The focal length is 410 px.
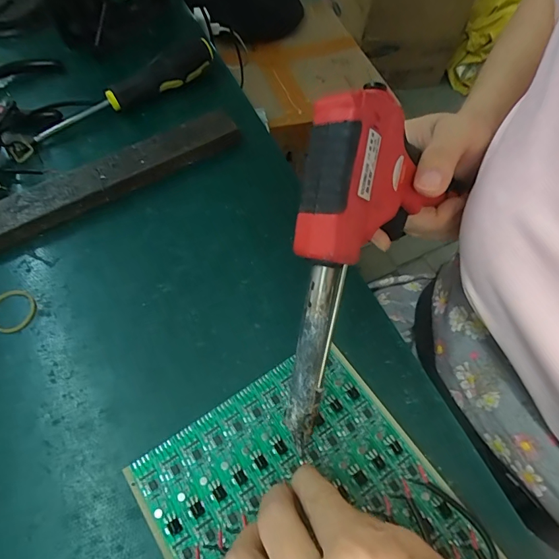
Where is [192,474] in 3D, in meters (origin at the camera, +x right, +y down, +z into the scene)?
(-0.048, 0.107, 0.224)

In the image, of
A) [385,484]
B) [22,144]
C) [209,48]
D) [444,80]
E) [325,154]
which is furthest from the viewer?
[444,80]

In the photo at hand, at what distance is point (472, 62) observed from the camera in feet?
4.94

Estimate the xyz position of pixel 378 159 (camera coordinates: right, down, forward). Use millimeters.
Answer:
(49, -59, 204)

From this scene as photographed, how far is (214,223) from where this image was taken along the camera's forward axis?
31.2 cm

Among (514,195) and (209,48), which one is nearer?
(514,195)

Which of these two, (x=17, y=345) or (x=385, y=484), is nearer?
(x=385, y=484)

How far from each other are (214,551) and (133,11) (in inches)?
18.83

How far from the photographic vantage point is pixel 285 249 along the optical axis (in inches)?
11.65

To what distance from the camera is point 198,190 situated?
1.076 feet

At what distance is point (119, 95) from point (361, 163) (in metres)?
0.26

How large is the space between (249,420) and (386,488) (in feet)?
0.28

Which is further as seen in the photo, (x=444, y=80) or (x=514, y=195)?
(x=444, y=80)

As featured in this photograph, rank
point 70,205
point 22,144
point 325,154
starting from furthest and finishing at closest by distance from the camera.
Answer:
point 22,144
point 70,205
point 325,154

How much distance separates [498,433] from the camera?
10.82 inches

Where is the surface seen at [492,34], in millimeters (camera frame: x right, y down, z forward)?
(676, -777, 1319)

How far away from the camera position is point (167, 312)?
0.28m

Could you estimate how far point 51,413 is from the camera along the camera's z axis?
23.9 cm

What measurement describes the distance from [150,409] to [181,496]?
0.05 meters

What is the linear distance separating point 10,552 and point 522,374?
0.28 m

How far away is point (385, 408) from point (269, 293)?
103mm

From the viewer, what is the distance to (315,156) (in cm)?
19.9

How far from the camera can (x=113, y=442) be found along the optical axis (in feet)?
0.76
